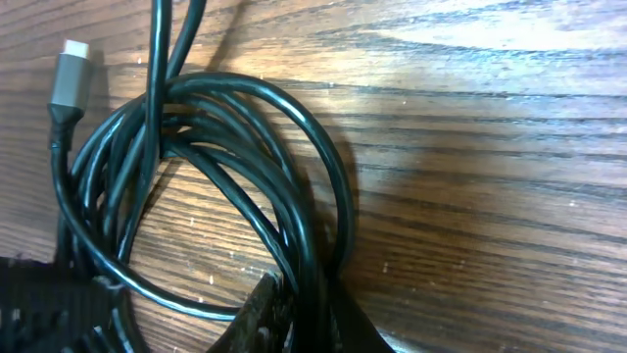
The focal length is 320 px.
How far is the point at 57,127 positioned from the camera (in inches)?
4.87

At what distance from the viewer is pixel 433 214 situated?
0.286 ft

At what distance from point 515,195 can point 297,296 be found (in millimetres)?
63

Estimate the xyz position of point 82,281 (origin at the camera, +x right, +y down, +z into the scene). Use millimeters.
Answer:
(-86, 40, 119)

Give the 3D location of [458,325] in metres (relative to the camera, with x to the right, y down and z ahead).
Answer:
(0.041, 0.041, 0.087)

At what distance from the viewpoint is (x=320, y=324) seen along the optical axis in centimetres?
8.6

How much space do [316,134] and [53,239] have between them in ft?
0.48

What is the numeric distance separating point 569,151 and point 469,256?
35 millimetres

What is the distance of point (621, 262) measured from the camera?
7.3 centimetres

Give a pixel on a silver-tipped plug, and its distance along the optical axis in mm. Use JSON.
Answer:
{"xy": [72, 73], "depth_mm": 121}

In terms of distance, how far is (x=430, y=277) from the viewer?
89mm

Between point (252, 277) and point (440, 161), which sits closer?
point (440, 161)

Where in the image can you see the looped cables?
[246,210]

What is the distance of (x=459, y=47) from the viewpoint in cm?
8.1

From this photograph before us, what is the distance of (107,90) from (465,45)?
5.21 inches

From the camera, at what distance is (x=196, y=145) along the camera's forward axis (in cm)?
10.6

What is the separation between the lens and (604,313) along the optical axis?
7.5cm

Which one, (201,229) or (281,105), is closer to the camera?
(281,105)
